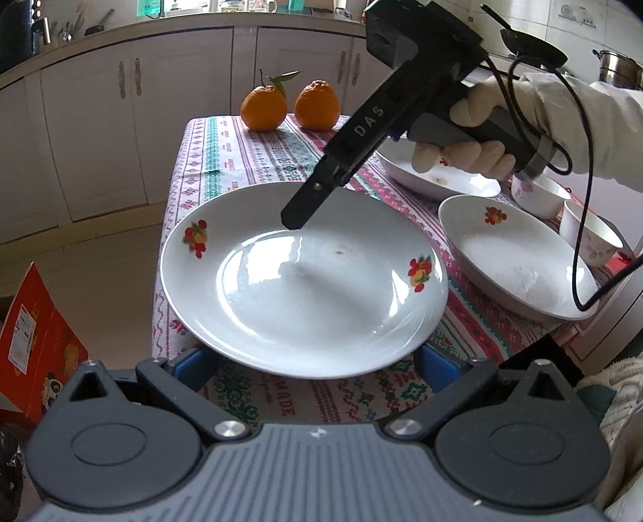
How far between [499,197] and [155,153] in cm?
109.9

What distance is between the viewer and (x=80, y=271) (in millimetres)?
902

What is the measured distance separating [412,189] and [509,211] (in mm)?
119

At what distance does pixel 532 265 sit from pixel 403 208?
0.155m

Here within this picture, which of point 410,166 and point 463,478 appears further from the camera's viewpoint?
point 410,166

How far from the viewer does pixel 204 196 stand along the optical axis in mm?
278

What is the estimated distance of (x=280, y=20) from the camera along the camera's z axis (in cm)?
76.1

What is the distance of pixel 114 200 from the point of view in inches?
38.72

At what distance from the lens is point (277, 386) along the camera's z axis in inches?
5.67

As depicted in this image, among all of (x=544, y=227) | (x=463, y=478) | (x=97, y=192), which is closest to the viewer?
(x=463, y=478)

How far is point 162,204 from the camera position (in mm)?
1091

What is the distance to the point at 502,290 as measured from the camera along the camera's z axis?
175 millimetres

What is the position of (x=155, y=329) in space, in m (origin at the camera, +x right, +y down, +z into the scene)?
(-0.101, 0.037, 0.163)

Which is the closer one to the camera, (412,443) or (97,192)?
(412,443)

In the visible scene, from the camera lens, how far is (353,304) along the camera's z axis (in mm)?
185

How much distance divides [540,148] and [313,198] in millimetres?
184

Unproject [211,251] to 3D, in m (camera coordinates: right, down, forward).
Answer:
(-0.076, -0.013, 0.203)

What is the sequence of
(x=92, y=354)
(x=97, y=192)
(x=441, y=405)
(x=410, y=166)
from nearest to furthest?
(x=441, y=405)
(x=410, y=166)
(x=92, y=354)
(x=97, y=192)

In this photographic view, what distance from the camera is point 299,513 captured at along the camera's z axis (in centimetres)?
3.7

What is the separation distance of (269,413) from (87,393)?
0.087 meters

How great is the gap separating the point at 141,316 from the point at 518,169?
98.4cm

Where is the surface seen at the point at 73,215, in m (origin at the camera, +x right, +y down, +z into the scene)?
(-1.021, -0.227, 0.923)

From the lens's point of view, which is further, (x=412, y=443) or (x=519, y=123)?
(x=519, y=123)
